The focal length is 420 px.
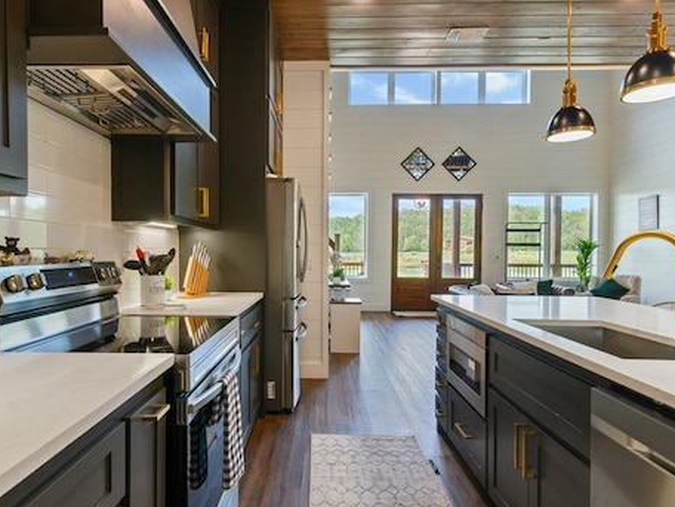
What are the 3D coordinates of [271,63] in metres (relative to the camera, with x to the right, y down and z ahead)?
(-0.51, -1.44, 3.16)

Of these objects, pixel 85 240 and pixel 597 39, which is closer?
pixel 85 240

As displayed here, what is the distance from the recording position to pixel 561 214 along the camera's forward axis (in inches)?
355

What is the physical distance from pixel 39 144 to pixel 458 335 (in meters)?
2.15

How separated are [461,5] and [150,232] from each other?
104 inches

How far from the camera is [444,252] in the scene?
8.91 m

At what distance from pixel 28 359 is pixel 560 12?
149 inches

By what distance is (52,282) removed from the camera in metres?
1.38

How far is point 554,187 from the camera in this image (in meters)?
9.00

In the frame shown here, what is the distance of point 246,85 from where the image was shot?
118 inches

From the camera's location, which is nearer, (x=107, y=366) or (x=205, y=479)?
(x=107, y=366)

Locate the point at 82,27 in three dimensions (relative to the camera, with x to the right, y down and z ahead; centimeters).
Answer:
(-65, -57, 102)

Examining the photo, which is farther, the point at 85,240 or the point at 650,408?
the point at 85,240

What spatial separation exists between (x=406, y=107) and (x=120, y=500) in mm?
8939

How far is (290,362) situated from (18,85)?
8.15 ft

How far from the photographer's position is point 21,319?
4.02 feet

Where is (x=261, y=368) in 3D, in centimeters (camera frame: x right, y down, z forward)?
(-55, 82, 298)

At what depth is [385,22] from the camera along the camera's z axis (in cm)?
325

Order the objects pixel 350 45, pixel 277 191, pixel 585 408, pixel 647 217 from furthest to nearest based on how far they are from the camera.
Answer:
pixel 647 217
pixel 350 45
pixel 277 191
pixel 585 408

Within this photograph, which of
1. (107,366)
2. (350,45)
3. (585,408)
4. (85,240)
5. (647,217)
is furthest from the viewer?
(647,217)

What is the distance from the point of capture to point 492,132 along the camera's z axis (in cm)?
895

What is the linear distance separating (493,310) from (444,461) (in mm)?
977

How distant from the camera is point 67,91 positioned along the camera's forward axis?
1398mm
